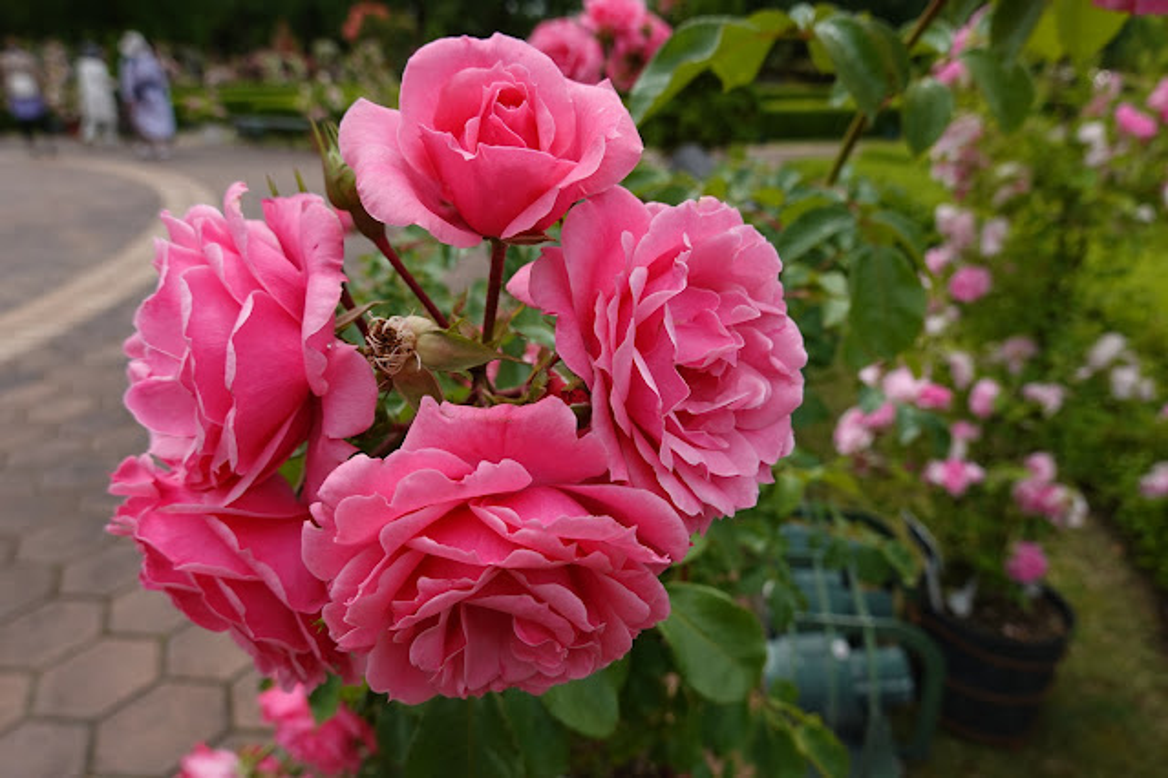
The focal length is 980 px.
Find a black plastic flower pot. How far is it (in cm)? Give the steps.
Position in the image: (995, 674)
Edges: (920, 603), (1037, 714)
Size in the image = √((1037 − 920)² + (714 − 603)²) = 161 px
Physical size ≈ 30.0 cm
Depth = focal length × physical size / size in the image = 980 × 30.0 / 161 = 182.6 cm
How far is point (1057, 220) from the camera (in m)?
1.845
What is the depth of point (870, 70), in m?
0.669
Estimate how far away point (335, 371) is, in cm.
43.4
